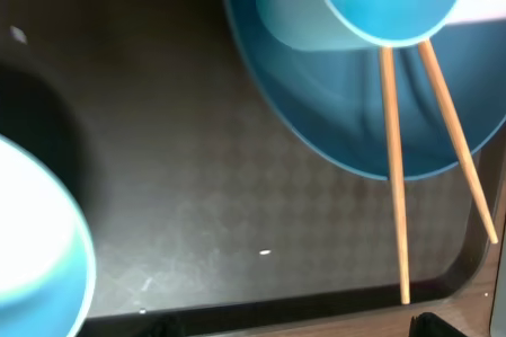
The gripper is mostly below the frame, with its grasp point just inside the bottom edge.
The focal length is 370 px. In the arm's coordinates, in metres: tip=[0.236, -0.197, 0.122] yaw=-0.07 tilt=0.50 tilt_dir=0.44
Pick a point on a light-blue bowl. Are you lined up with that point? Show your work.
Light-blue bowl: at (12, 253)
Spot straight below the gripper: (196, 218)
Gap right in the picture ≈ -0.086 m
Gap up in the picture ≈ -0.007 m
Picture right, in the arm's axes = (cos(yaw), sin(yaw)) = (cos(-0.07), sin(-0.07)) = (0.998, -0.070)
Picture up, in the arm's axes = (-sin(yaw), cos(yaw)) = (0.070, 0.998)
Move = gap right × picture right + gap up × picture up = -0.086 × (0.998, -0.070) + (-0.007) × (0.070, 0.998) = (-0.086, -0.001) m
Goal = tip + move = (0.236, -0.197) + (-0.086, -0.001) = (0.150, -0.198) m
Length of the move = √((-0.086)² + (-0.001)²) = 0.086 m
Lined up (within 0.02 m)? 0.086 ≥ 0.02, so no
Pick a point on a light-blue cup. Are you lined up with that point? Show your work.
Light-blue cup: at (312, 24)
Spot straight below the gripper: (196, 218)
Gap right in the picture ≈ 0.040 m
Gap up in the picture ≈ 0.093 m
Picture right, in the arm's axes = (cos(yaw), sin(yaw)) = (cos(-0.07), sin(-0.07)) = (0.998, -0.070)
Picture up, in the arm's axes = (-sin(yaw), cos(yaw)) = (0.070, 0.998)
Move = gap right × picture right + gap up × picture up = 0.040 × (0.998, -0.070) + 0.093 × (0.070, 0.998) = (0.046, 0.090) m
Goal = tip + move = (0.236, -0.197) + (0.046, 0.090) = (0.282, -0.107) m
Length of the move = √(0.046² + 0.090²) = 0.101 m
Lined up (within 0.02 m)? 0.101 ≥ 0.02, so no
